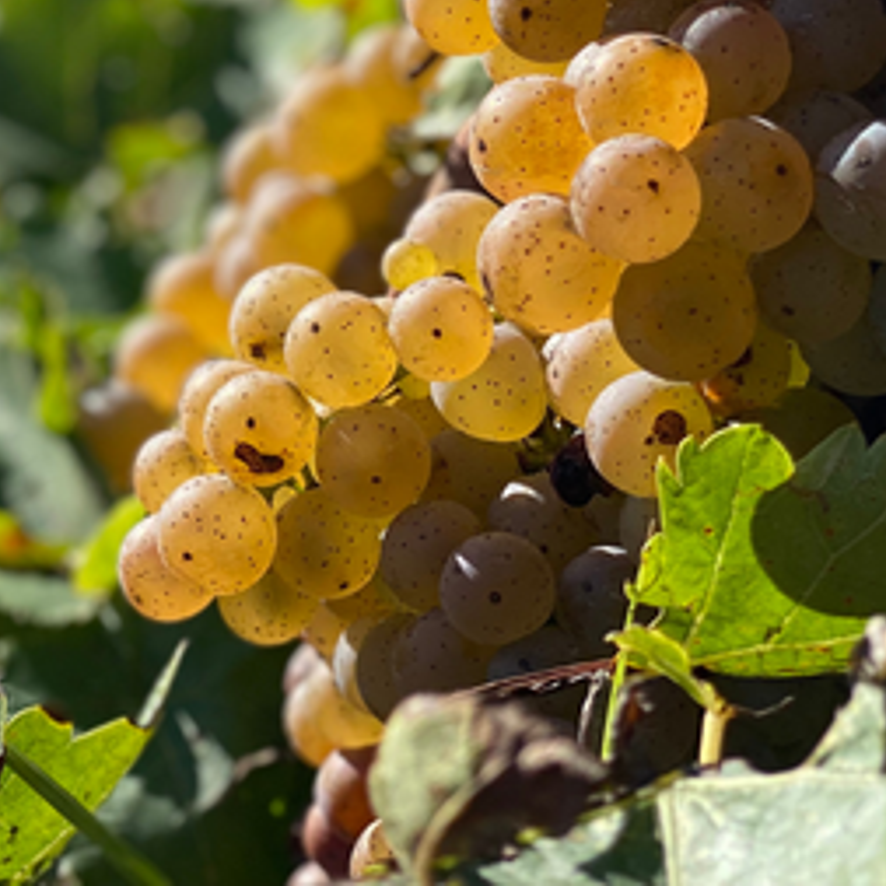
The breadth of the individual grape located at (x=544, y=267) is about 0.014m.
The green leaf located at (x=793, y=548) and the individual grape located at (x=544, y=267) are 0.038m apart.
